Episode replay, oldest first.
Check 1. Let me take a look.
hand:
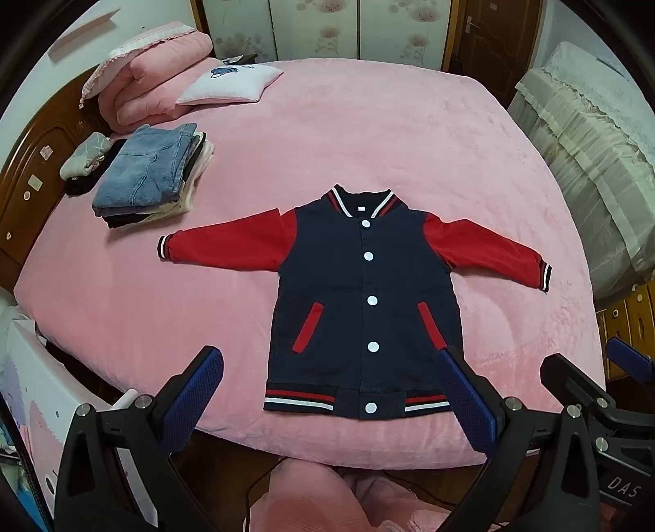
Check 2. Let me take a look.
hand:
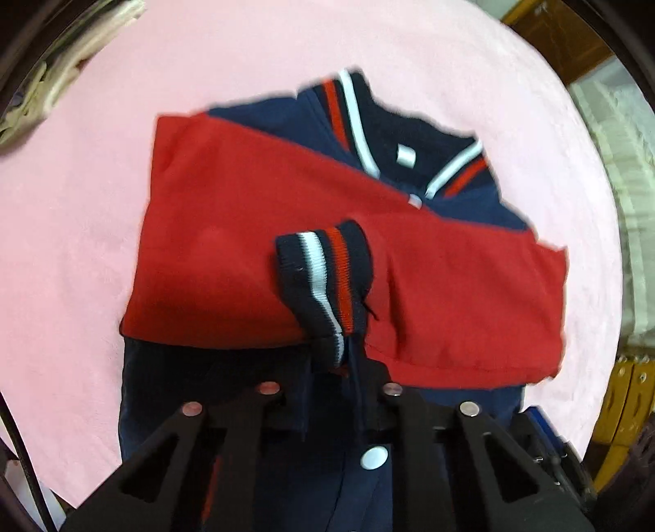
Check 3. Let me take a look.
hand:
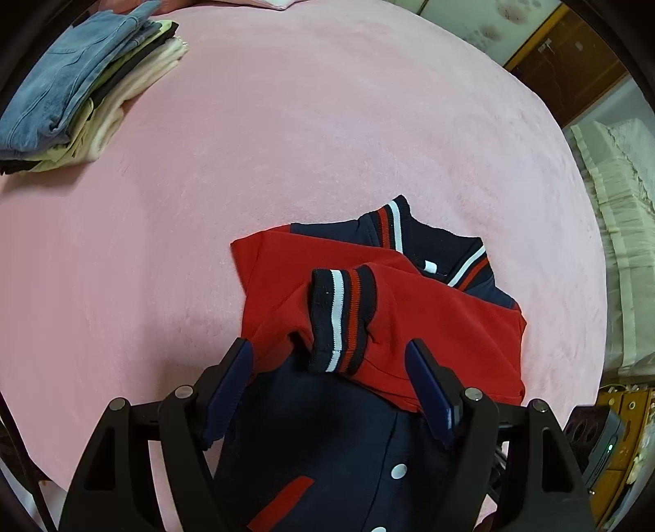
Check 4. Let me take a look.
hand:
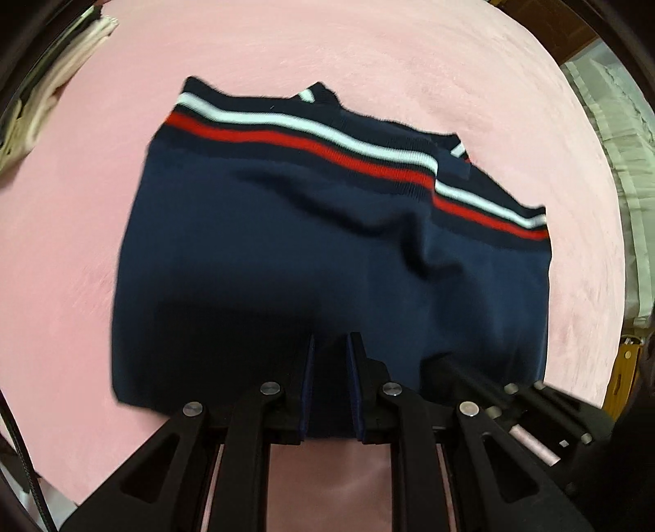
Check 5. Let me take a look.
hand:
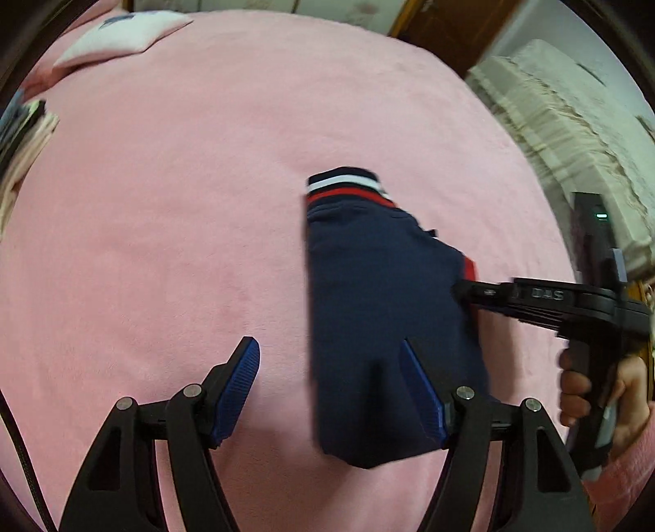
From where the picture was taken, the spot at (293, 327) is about 0.193m away.
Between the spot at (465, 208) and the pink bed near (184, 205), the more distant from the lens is the spot at (465, 208).
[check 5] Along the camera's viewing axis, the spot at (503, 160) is 0.438m out.
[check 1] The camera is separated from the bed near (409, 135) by 0.634m.
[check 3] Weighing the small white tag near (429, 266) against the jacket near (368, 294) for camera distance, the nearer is the jacket.
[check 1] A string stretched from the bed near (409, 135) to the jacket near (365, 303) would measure 0.545m.
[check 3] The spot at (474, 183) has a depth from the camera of 0.284m.
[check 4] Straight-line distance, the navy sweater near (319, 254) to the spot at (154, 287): 0.093m.
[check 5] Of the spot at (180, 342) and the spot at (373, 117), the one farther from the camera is the spot at (373, 117).
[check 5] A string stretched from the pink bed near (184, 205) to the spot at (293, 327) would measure 0.154m.
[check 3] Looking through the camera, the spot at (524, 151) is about 0.375m away.
